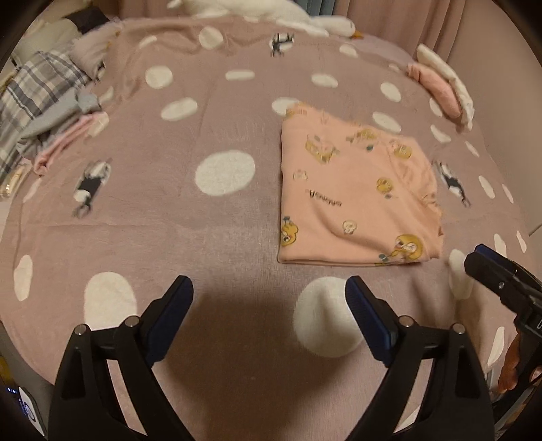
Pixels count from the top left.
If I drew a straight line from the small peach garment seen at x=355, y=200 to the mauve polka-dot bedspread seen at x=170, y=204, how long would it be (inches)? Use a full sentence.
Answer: A straight line from the small peach garment seen at x=355, y=200 to the mauve polka-dot bedspread seen at x=170, y=204 would be 7.3 in long.
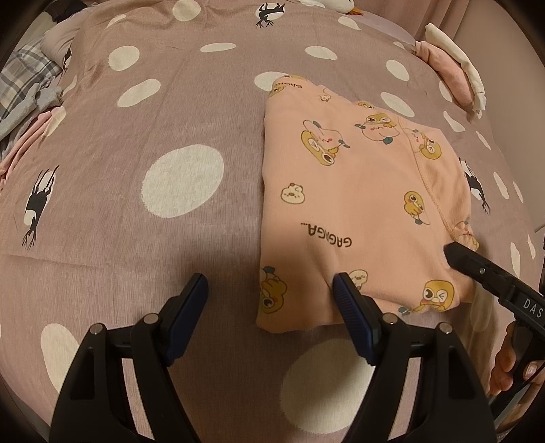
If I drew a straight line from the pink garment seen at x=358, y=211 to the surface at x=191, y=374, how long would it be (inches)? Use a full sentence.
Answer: A straight line from the pink garment seen at x=358, y=211 to the surface at x=191, y=374 would be 5.6 in long.
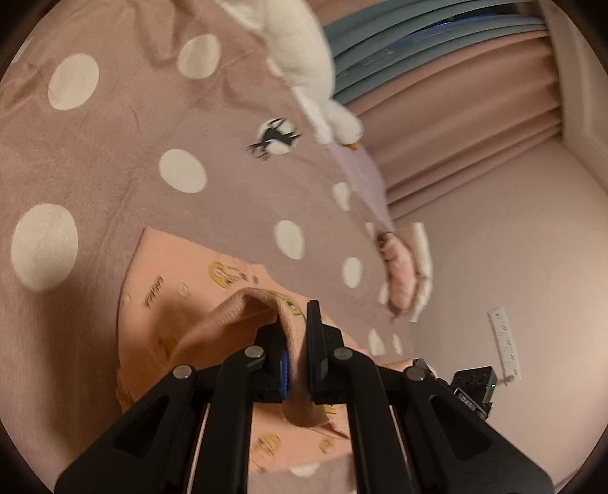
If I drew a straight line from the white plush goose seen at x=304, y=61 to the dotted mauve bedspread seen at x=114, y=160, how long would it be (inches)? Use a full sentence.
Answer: A straight line from the white plush goose seen at x=304, y=61 to the dotted mauve bedspread seen at x=114, y=160 would be 16.5 in long.
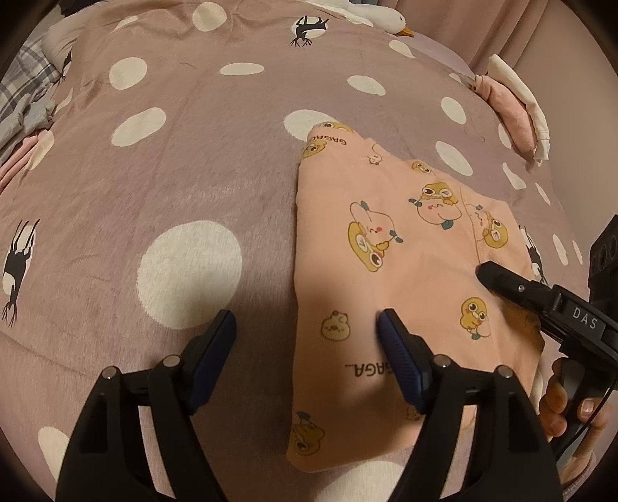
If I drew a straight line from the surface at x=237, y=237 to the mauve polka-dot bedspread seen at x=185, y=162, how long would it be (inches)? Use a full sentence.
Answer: A straight line from the surface at x=237, y=237 to the mauve polka-dot bedspread seen at x=185, y=162 would be 3.4 in long.
